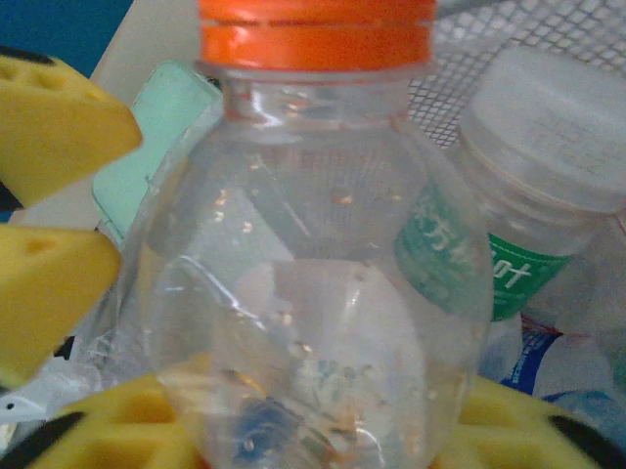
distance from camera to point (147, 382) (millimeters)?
73 mm.
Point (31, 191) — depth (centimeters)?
Roughly 14.7 cm.
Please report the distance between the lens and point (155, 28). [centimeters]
About 51.2 cm.
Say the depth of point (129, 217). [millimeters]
That's 472 mm.
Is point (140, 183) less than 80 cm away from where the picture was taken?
Yes
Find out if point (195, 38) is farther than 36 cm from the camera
Yes
